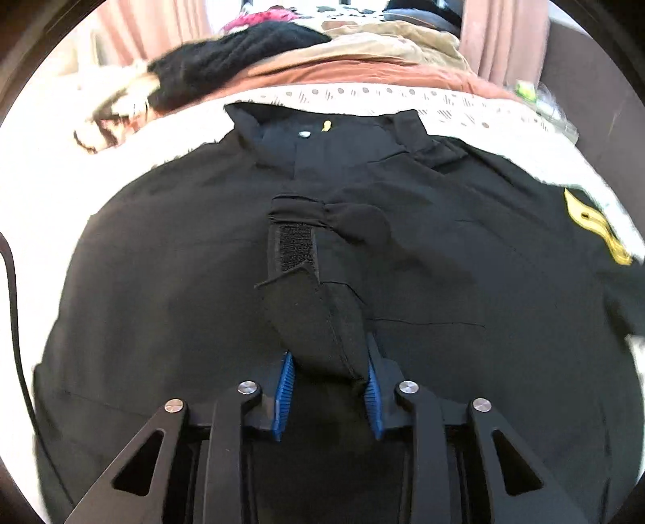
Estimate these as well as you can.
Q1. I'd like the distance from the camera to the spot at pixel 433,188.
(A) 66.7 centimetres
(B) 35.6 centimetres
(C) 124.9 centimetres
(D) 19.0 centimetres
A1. D

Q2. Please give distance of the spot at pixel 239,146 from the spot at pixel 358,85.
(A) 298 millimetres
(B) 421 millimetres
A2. A

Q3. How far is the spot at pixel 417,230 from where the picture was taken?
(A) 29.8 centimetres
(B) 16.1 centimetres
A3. B

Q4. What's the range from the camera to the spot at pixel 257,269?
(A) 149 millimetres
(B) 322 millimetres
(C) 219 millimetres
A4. A

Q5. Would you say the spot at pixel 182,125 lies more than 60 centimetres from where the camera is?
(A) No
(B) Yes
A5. A

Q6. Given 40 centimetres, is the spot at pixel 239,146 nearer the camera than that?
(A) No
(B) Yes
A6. B

